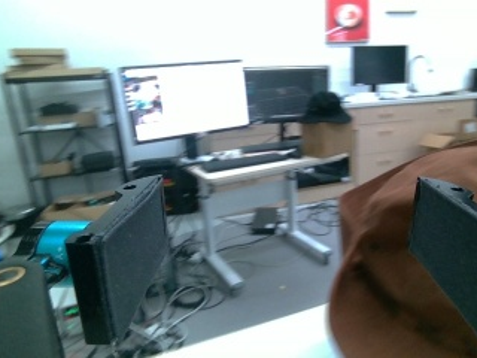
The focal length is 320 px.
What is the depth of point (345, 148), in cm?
169.1
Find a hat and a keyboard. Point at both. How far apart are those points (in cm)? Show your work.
Hat: at (325, 111), depth ≈ 161.3 cm
Keyboard: at (227, 164), depth ≈ 155.7 cm
Offset in the image plane ≈ 55.5 cm
Depth offset = 161.3 − 155.7 = 5.6 cm
Distance = √(offset in the image plane² + depth offset²) = √(55.5² + 5.6²) = 55.8 cm
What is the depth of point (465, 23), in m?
3.42
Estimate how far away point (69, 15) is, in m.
2.53
